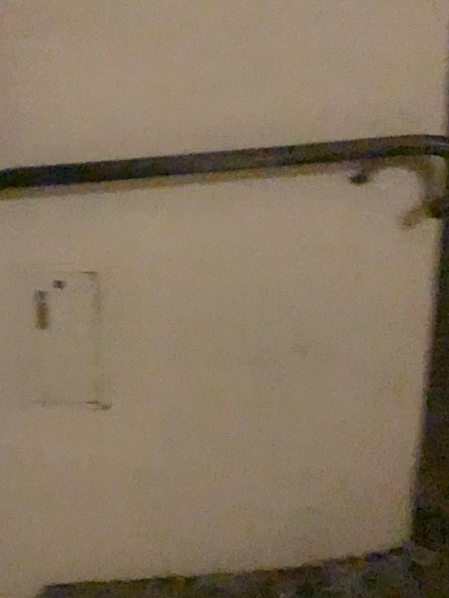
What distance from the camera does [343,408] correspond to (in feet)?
6.02

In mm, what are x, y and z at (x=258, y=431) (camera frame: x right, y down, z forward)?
(65, 257, 1835)

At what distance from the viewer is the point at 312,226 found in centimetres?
168

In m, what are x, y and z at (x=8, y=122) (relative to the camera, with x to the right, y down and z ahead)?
(-0.36, -0.29, 1.56)

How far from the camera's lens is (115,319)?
1715mm

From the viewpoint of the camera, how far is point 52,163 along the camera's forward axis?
1.59m

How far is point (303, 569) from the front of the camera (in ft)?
6.37

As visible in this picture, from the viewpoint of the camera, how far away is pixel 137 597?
1.88 meters

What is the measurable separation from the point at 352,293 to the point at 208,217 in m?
0.30

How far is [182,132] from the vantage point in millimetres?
1593

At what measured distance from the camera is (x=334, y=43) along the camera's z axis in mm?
1553

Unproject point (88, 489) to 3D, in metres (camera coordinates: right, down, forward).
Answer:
(-0.27, 0.38, 1.85)

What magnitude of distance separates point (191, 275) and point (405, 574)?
2.48ft

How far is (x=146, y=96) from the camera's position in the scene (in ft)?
5.13
